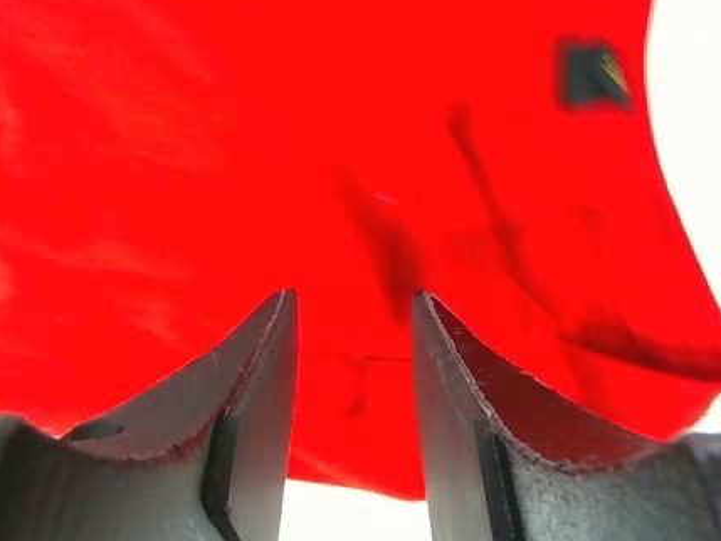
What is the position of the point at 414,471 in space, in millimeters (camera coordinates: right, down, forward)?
(18, 67, 225)

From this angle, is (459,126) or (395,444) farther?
(395,444)

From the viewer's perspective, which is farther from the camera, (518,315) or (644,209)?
(518,315)

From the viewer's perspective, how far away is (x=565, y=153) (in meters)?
0.174

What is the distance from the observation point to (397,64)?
17.5cm

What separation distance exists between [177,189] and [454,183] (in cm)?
8.6

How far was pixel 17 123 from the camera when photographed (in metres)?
0.206

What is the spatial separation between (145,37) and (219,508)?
0.157 meters

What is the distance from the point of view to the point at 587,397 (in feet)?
0.661

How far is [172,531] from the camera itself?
5.6 centimetres

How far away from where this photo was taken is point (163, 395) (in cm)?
8.9

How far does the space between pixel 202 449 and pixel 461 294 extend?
138 mm

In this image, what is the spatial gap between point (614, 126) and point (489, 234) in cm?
4.4

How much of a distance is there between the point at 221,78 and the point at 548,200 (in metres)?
0.099

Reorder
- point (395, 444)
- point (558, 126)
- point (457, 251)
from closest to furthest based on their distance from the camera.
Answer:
point (558, 126)
point (457, 251)
point (395, 444)

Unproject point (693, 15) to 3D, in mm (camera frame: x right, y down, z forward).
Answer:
(81, -62, 156)

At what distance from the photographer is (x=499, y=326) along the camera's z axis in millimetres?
198

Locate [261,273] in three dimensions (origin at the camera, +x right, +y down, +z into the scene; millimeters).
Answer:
(-31, 1, 210)

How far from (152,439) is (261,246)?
0.139 meters

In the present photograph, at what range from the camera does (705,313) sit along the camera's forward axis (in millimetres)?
182

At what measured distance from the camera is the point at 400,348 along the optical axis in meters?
0.209

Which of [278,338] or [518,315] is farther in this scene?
[518,315]

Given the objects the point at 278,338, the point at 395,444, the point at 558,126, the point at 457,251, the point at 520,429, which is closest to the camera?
the point at 520,429
